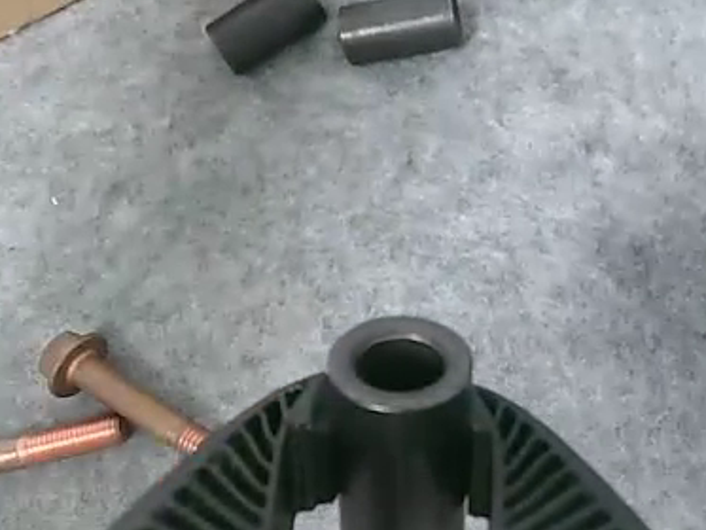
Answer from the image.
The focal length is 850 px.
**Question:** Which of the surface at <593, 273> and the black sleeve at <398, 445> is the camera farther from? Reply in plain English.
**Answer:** Comparing the black sleeve at <398, 445> and the surface at <593, 273>, the more distant object is the surface at <593, 273>.

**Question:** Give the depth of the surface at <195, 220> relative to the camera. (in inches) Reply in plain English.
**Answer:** The picture puts the surface at <195, 220> at a depth of 10.6 in.

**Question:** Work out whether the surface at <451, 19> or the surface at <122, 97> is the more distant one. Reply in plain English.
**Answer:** For the surface at <451, 19> versus the surface at <122, 97>, the deeper object is the surface at <122, 97>.

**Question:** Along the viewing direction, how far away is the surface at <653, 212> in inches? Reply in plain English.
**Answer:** From where the picture was taken, the surface at <653, 212> is about 8.9 in away.

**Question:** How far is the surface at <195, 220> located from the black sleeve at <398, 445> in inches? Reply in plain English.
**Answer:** Between the surface at <195, 220> and the black sleeve at <398, 445>, the distance is 6.6 in.

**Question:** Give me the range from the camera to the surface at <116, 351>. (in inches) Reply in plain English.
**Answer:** The camera is separated from the surface at <116, 351> by 10.4 in.

